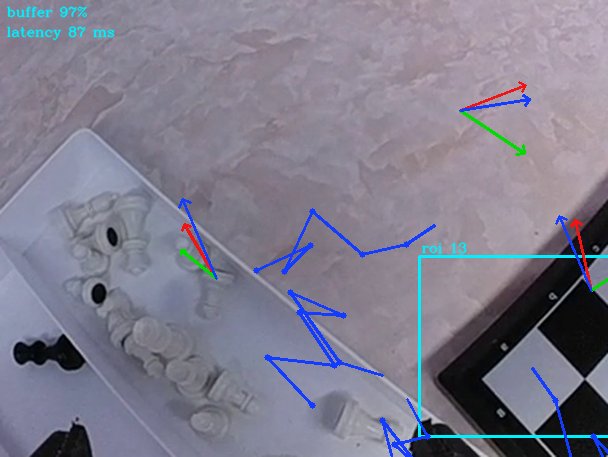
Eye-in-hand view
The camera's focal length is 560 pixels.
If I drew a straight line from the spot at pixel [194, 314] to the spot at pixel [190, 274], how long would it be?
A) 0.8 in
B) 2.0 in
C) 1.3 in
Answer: A
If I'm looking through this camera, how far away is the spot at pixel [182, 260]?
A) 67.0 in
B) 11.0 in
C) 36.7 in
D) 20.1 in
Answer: B
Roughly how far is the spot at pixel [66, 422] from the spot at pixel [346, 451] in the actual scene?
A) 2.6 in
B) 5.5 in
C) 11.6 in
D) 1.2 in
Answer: B
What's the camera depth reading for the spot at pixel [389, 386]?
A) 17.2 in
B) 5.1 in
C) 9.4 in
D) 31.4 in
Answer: C
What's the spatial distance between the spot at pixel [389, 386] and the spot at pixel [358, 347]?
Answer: 1.0 in.
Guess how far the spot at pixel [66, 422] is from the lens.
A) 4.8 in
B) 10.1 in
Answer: B
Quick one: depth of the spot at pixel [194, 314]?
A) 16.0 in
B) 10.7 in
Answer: B
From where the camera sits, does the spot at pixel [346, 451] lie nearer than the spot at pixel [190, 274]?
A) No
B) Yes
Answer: B
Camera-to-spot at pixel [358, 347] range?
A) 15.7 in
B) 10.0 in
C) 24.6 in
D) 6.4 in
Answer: B
